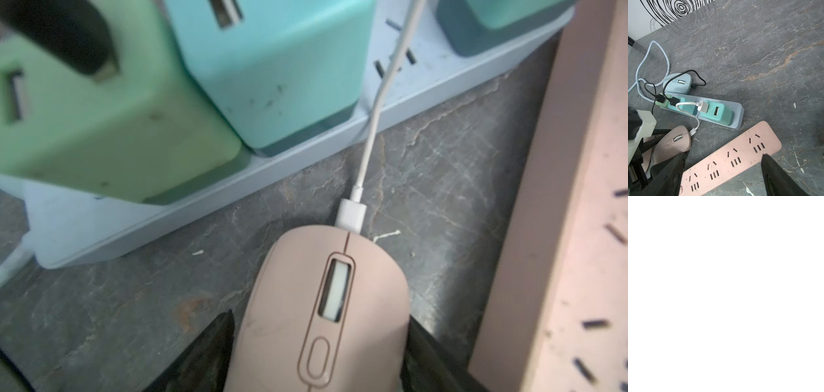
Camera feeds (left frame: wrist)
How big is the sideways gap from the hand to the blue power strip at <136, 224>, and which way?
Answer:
2.6 inches to the left
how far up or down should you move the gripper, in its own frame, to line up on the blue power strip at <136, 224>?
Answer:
1.6 inches up
